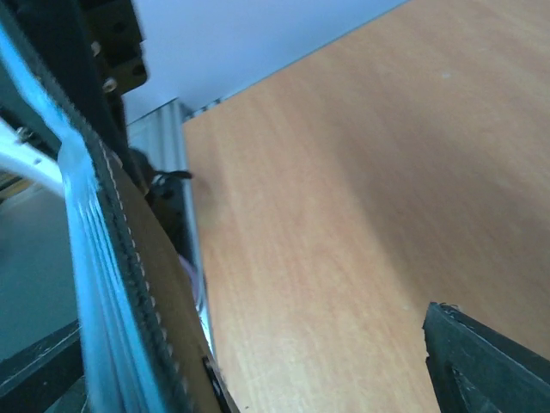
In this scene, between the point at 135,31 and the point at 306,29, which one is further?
the point at 306,29

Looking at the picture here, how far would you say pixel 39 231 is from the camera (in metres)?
0.61

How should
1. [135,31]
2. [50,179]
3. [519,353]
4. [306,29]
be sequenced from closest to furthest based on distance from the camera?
[519,353] → [135,31] → [50,179] → [306,29]

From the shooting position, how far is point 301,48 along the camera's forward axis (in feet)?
2.17

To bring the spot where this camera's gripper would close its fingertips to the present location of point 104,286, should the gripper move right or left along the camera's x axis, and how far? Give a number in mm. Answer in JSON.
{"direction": "left", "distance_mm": 32}

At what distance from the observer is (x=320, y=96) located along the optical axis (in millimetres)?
520

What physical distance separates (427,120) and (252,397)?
1.225 ft

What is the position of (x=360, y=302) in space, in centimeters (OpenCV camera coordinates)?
(8.7, 9.7, 33.2)

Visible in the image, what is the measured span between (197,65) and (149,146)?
17.7 cm

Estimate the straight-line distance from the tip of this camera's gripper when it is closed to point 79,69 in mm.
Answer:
116

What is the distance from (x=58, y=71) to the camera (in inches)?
4.90

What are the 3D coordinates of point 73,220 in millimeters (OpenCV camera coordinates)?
(-41, 3, 69)

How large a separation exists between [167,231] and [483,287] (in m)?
0.36

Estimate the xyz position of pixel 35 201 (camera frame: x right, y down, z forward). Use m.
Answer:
(-0.476, -0.005, 0.673)

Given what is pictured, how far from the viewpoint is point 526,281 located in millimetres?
288

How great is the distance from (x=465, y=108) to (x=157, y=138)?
50.1 centimetres

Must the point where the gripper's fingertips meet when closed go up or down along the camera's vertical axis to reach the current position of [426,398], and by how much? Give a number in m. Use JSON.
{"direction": "down", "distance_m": 0.124}

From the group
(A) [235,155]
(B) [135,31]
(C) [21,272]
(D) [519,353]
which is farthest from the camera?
(C) [21,272]

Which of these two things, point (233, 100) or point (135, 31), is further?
point (233, 100)

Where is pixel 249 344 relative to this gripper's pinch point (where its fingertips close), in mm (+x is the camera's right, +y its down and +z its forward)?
(-25, 113, 257)

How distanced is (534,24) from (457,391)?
540 mm

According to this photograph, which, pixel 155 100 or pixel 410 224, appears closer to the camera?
pixel 410 224

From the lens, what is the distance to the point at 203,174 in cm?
52.8

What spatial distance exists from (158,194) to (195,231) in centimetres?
9.7

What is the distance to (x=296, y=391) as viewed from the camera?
0.31 meters

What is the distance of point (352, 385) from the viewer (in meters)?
0.30

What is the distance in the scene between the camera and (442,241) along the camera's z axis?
0.33 m
